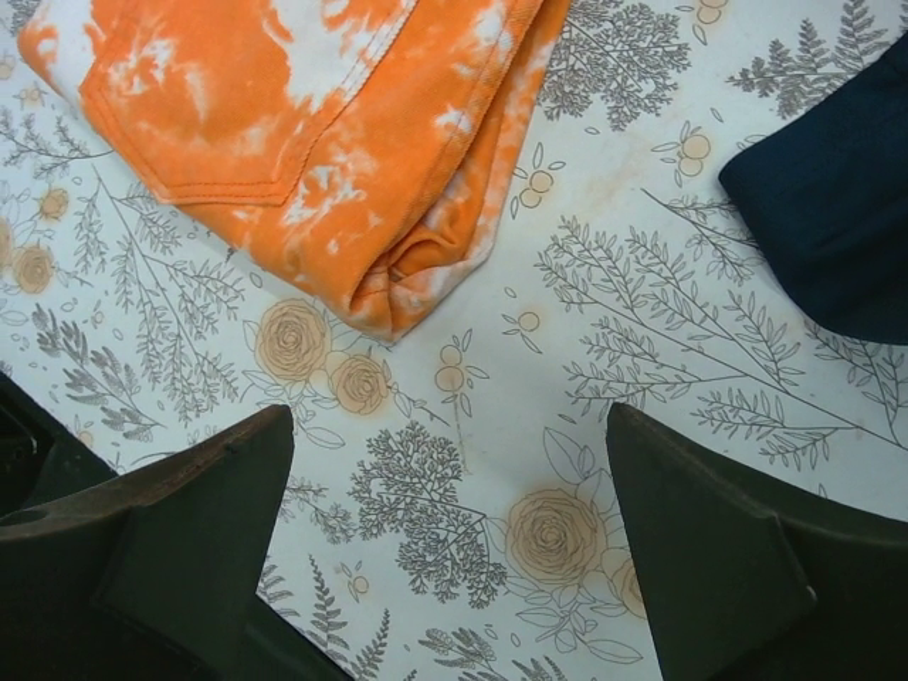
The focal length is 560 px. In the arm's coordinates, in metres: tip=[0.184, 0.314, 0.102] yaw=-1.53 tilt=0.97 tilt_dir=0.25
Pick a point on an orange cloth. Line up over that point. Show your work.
Orange cloth: pixel (342, 135)
Where the gripper would land: (514, 406)
Gap right in the picture ≈ -0.059 m
Gap up in the picture ≈ 0.106 m
Picture right, in the arm's axes = (cos(yaw), sin(yaw)) = (cos(-1.53), sin(-1.53)) = (0.041, -0.999)
Picture up, in the arm's axes = (-sin(yaw), cos(yaw)) = (0.999, 0.041)
Move = gap right × picture right + gap up × picture up = -0.059 × (0.041, -0.999) + 0.106 × (0.999, 0.041) = (0.103, 0.063) m
Goal = tip + move = (0.184, 0.314) + (0.103, 0.063) = (0.287, 0.377) m
Length of the move = √(0.103² + 0.063²) = 0.121 m
Lined up already (within 0.02 m)? 0.121 ≥ 0.02, so no
